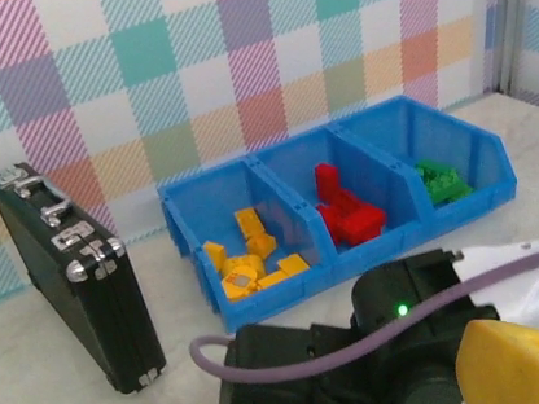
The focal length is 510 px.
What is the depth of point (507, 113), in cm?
96.7
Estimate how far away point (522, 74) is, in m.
1.05
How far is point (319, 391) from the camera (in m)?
0.30
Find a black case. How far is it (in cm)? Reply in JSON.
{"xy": [78, 263], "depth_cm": 49.8}
